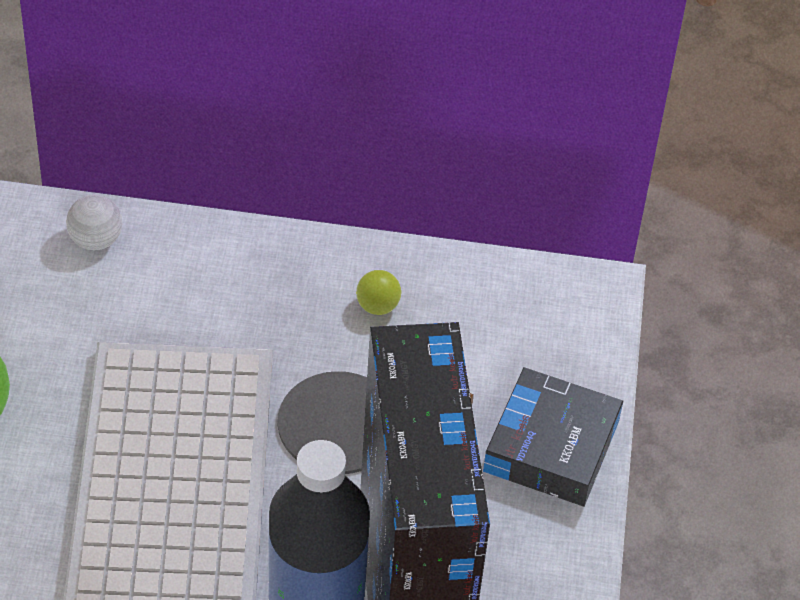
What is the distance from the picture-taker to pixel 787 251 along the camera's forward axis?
263.9 centimetres

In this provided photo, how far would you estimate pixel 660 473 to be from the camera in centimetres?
242.8

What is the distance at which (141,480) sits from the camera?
5.068 ft

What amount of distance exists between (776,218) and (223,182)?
879 millimetres

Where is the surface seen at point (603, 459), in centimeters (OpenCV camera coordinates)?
(14.8, 11.6, 159.2)

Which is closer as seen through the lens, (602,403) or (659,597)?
(602,403)

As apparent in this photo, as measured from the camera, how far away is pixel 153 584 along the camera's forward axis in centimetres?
149.2

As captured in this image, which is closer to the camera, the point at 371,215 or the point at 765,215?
the point at 371,215

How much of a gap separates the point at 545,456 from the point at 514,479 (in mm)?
31

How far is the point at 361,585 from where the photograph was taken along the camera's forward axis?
1.43 m

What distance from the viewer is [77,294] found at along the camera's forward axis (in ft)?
5.47

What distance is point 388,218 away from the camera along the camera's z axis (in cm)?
206.1

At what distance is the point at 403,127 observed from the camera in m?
1.96

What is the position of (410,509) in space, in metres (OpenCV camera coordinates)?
(0.006, 0.124, 1.295)

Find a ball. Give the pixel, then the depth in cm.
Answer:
(94, 222), 166.4 cm

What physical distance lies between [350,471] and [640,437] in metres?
0.93

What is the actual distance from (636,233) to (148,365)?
0.59 metres

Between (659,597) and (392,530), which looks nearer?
(392,530)
